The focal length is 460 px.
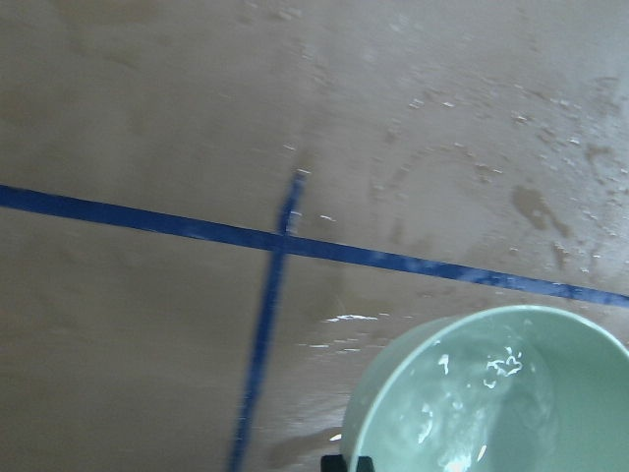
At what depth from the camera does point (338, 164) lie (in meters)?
0.271

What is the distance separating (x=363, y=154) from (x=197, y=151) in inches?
3.86

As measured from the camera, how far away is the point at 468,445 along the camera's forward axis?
209 millimetres

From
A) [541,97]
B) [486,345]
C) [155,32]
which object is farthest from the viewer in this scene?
[541,97]

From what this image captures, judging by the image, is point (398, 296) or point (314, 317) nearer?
point (314, 317)

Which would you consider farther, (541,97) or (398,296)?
(541,97)

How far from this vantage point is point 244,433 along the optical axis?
253 mm

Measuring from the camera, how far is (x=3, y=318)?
0.690 ft

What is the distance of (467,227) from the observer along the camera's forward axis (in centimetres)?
30.6

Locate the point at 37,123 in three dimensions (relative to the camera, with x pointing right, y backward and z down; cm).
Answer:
(-13.0, -21.4, -5.4)

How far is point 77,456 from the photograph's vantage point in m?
0.223

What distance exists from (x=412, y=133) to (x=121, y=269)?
0.188 meters

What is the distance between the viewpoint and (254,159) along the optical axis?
0.252m

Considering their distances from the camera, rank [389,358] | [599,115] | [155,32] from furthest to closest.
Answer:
1. [599,115]
2. [155,32]
3. [389,358]

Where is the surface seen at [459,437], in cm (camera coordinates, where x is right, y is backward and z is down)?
(6.6, -20.8, 9.1)

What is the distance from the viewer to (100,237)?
8.85 inches

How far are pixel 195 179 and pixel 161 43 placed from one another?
7.0 centimetres

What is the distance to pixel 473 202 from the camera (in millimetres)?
308

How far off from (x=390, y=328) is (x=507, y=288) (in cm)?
9.6

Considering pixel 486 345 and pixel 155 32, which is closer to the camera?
pixel 486 345

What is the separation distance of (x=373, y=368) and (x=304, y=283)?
0.297 ft

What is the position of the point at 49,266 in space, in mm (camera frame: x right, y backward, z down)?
(-126, -217, 13)

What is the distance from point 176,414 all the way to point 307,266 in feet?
0.345
